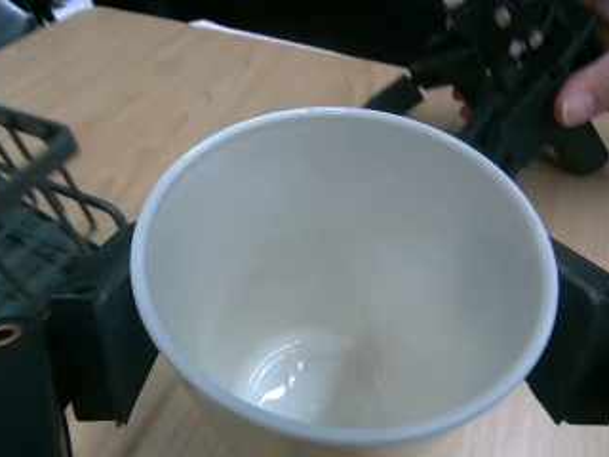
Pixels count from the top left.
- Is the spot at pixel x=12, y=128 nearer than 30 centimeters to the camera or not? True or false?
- True.
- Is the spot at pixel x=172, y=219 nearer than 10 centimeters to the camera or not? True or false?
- True.
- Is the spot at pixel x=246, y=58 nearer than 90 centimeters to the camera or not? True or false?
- True.
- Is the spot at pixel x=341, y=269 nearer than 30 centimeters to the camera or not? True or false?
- True.
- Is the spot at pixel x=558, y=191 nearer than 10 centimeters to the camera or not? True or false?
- False.
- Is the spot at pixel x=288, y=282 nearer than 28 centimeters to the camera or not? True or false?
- True.
